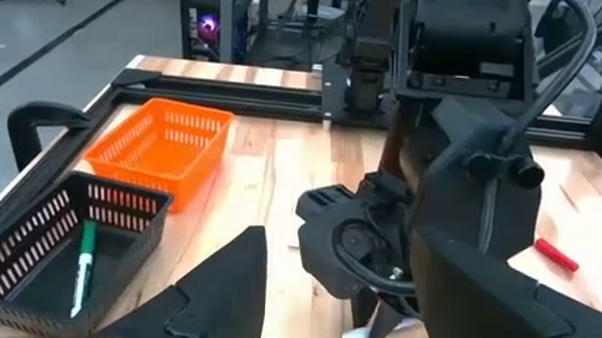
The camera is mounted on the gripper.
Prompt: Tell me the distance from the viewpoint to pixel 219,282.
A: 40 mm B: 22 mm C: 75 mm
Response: C

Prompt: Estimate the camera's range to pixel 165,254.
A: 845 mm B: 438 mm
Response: B

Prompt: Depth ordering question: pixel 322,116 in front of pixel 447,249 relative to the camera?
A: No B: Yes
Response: A

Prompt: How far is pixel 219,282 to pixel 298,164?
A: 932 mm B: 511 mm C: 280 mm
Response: B

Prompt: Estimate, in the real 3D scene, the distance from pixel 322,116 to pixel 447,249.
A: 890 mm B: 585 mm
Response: B

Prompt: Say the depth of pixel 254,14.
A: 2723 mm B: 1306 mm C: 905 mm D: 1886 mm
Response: A

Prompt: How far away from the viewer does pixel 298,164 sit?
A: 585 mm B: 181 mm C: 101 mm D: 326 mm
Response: A

